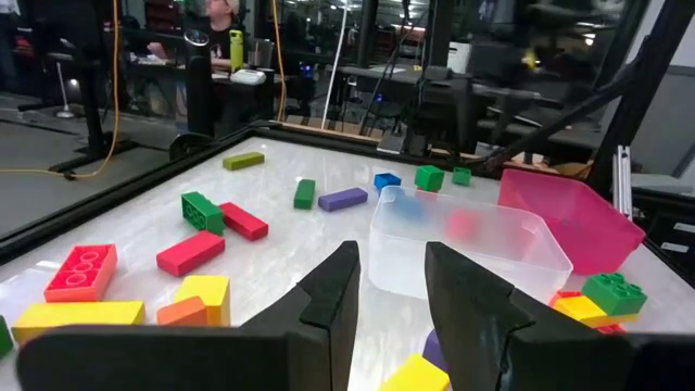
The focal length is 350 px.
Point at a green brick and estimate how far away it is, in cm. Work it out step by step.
Pixel: (237, 162)
Edge pixels: (223, 165), (263, 156)
Size in the image = sqrt((263 - 223)**2 + (165 - 156)**2) = 41 px
Real size ~ 7.2 cm
Depth = focal length * real size / size in the image = 350 * 7.2 / 41 = 61.5 cm
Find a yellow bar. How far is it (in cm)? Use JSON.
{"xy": [47, 315], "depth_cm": 26.0}
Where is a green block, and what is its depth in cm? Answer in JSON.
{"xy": [619, 297], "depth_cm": 29.5}
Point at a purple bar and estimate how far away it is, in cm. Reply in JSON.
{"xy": [345, 199], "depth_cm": 51.4}
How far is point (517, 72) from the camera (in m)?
0.45
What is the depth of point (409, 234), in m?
0.46
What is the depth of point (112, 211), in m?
0.43
